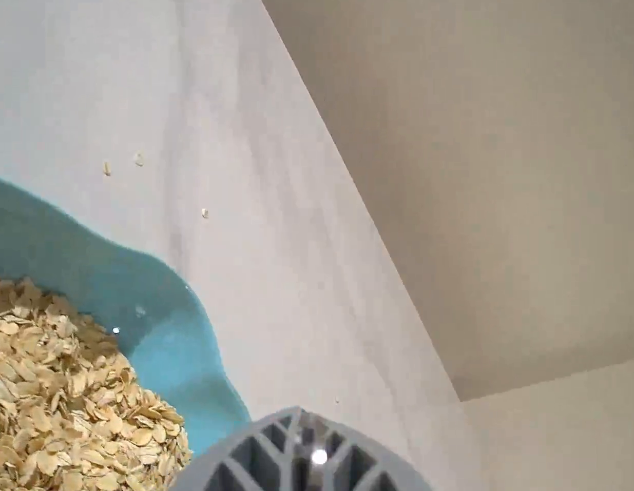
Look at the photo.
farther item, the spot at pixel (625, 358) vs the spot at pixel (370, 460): the spot at pixel (625, 358)
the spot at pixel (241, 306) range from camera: 37.1 centimeters
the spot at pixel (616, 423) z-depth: 117.8 centimeters
